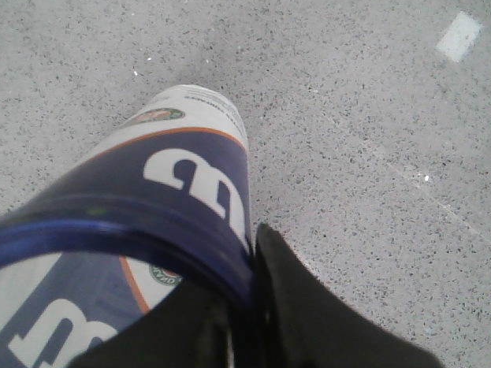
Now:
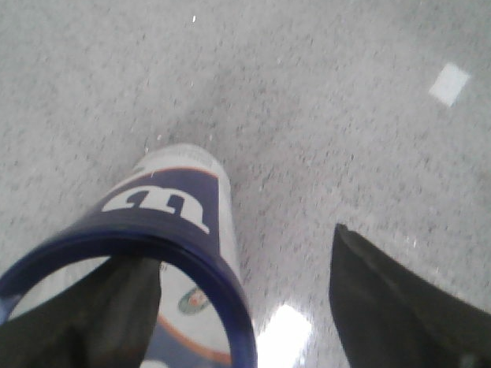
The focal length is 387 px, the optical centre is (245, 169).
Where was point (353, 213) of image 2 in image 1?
[362, 145]
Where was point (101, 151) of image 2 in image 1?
[88, 72]
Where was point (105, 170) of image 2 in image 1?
[93, 93]
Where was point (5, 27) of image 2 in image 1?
out of view
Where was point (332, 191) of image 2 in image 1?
[340, 122]
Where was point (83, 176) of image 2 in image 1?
[70, 99]
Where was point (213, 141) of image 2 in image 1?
[211, 66]
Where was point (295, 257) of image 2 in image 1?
[298, 189]
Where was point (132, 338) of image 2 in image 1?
on the gripper
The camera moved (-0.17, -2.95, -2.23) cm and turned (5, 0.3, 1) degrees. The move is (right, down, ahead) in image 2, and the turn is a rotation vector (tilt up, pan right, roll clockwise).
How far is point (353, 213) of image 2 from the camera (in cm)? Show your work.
In image 1: (362, 145)
Lens distortion: small
Without the rotation = (362, 145) rotated by (-5, -0.3, -1) degrees = (359, 177)
Parallax in y = 177 - 213 = -36 px
Pixels from centre = 177 - 169 = 8 px
Depth = (focal length * move down - pixels from centre * move ahead) / parallax = (387 * (-2.95) - 8 * (-2.23)) / (-36) = (-1141.65 - (-17.84)) / (-36) = -1123.81 / (-36) = 31.2 cm
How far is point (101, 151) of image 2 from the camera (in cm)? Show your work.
In image 1: (88, 72)
Lens distortion: small
Without the rotation = (88, 72) rotated by (-5, -0.3, -1) degrees = (87, 110)
Parallax in y = 110 - 151 = -41 px
Pixels from centre = 110 - 169 = -59 px
Depth = (focal length * move down - pixels from centre * move ahead) / parallax = (387 * (-2.95) - (-59) * (-2.23)) / (-41) = (-1141.65 - 131.57) / (-41) = -1273.22 / (-41) = 31.1 cm
